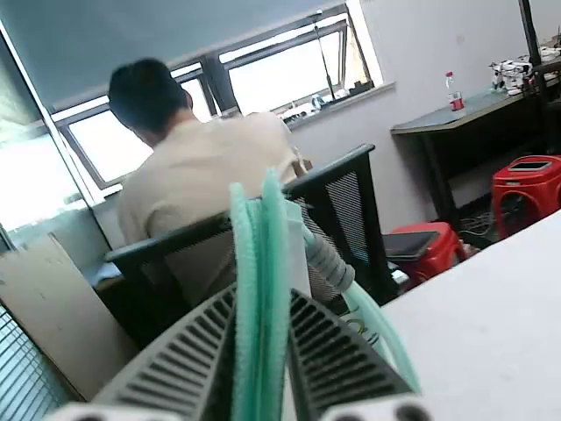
Of the spot at pixel column 371, row 389 and the spot at pixel column 45, row 101, which has the smaller depth? Use a full sentence.

Out of the spot at pixel column 371, row 389 and the spot at pixel column 45, row 101, closest to the camera is the spot at pixel column 371, row 389.

Of the spot at pixel column 364, row 155 and the spot at pixel column 132, row 20, which has the smaller depth? Use a full sentence.

Out of the spot at pixel column 364, row 155 and the spot at pixel column 132, row 20, closest to the camera is the spot at pixel column 364, row 155.

How far is the spot at pixel column 474, row 45 from me, looking through this camera? Measure in m. Use a full sentence.

The photo places the spot at pixel column 474, row 45 at a depth of 2.46 m.

Give the depth of the spot at pixel column 422, row 32 relative to the camera. Measure in m. Use a full sentence.

The range from the camera to the spot at pixel column 422, row 32 is 2.38 m.

Is it more than 0.96 m from the camera to the spot at pixel column 457, row 106?

yes

Distance of the spot at pixel column 45, row 101 relative to the spot at pixel column 371, row 389? Measure in m. Use a full sentence.

The straight-line distance between the spot at pixel column 371, row 389 and the spot at pixel column 45, row 101 is 2.19 m.

